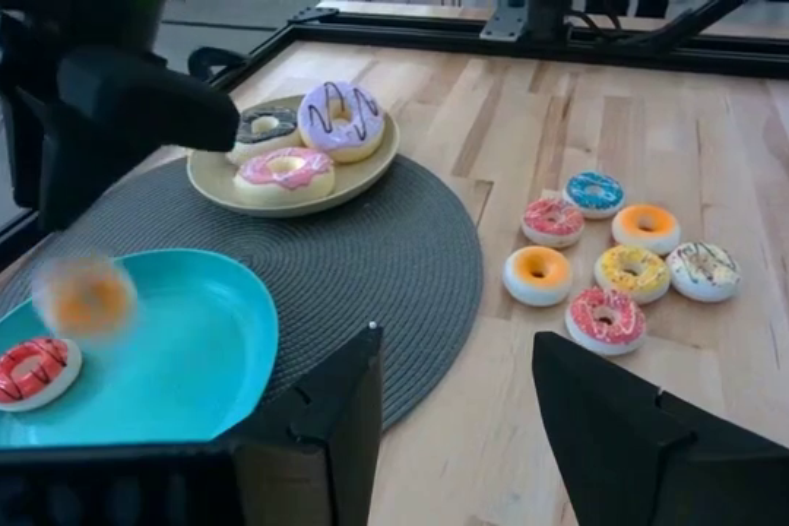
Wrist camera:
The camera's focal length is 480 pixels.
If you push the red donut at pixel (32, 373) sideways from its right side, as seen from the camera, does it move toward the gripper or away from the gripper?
away from the gripper

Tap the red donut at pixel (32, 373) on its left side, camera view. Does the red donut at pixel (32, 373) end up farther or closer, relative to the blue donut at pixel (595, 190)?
closer

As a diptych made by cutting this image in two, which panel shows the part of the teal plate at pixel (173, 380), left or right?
left

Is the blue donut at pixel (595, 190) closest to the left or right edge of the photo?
right

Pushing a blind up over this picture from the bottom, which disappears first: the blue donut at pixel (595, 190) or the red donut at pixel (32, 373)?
the red donut

